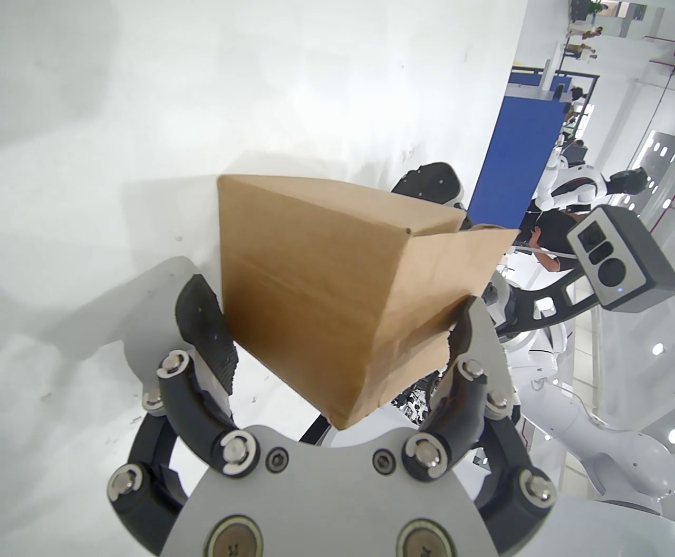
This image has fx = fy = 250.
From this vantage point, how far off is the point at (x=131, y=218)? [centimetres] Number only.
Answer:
8.0
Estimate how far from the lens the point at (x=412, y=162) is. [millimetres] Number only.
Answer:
240
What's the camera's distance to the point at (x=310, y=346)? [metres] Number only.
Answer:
0.096
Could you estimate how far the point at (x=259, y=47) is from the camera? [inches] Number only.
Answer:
3.5
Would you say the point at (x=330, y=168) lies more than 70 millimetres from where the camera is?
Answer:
Yes.
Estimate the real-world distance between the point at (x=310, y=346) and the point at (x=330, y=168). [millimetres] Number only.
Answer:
108
